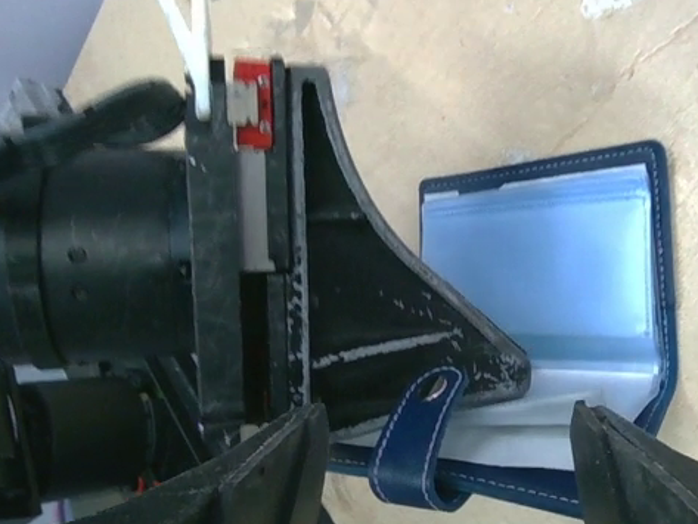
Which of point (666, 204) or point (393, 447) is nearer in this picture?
point (393, 447)

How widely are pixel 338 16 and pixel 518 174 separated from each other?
0.14 meters

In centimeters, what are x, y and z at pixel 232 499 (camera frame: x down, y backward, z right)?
(3.3, -9.1, -1.6)

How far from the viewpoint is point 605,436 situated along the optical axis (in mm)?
115

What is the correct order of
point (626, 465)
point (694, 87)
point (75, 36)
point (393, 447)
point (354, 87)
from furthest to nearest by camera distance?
point (75, 36) > point (354, 87) > point (694, 87) > point (393, 447) > point (626, 465)

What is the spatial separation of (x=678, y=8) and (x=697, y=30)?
0.037 ft

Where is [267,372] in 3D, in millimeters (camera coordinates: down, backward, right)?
(29, -171, -20)

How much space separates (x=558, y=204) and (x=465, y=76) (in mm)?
75

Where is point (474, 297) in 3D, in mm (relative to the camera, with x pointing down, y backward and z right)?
(14, -254, 51)

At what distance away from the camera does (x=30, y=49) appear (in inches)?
20.70

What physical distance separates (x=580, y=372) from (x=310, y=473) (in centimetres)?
12.6

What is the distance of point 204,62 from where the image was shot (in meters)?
0.15

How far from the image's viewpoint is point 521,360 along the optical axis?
205mm

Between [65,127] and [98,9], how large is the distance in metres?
0.41

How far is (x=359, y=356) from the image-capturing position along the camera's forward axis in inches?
7.30

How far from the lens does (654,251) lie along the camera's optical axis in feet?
0.67

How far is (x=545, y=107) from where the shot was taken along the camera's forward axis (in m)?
0.24

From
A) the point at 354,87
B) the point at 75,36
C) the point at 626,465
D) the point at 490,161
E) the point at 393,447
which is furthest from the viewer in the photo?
the point at 75,36

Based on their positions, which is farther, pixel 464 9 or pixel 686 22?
pixel 464 9

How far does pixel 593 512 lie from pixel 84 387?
1.012ft

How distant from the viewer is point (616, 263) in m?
0.21

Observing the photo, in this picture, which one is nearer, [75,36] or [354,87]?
[354,87]

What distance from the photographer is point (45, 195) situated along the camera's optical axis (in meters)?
0.16
